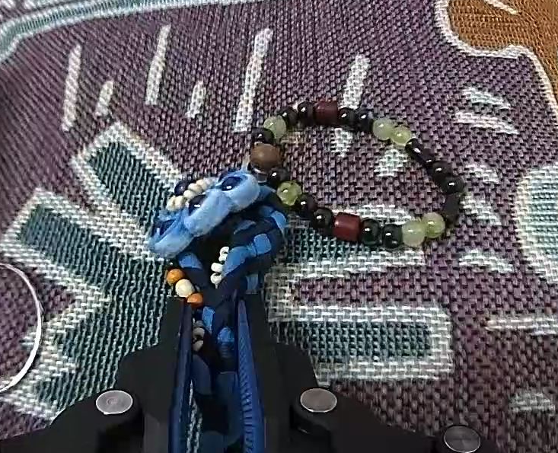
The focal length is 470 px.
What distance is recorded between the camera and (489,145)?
0.161 m

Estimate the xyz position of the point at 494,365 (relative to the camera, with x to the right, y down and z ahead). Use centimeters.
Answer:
(6.4, 4.1, 12.4)

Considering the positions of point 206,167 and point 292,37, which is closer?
point 206,167

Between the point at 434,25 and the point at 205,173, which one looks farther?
the point at 434,25

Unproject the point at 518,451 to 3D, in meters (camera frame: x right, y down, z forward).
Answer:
(0.070, 0.064, 0.111)

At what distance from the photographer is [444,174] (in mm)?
152

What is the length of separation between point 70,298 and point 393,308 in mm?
103

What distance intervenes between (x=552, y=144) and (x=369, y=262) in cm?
9.1

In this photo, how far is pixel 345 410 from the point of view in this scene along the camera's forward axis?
0.267ft

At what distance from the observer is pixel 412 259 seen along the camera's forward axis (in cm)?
14.3

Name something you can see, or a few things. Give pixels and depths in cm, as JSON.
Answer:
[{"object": "blue braided knot ornament", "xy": [219, 213], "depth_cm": 12.9}]

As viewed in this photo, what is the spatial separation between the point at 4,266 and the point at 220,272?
0.089 meters

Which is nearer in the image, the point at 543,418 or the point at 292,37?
the point at 543,418

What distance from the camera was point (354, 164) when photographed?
0.162 meters

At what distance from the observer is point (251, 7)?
21.2cm

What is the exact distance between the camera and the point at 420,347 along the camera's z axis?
0.424 feet

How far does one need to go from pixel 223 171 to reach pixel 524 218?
10.8 cm

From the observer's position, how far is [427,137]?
0.541 feet
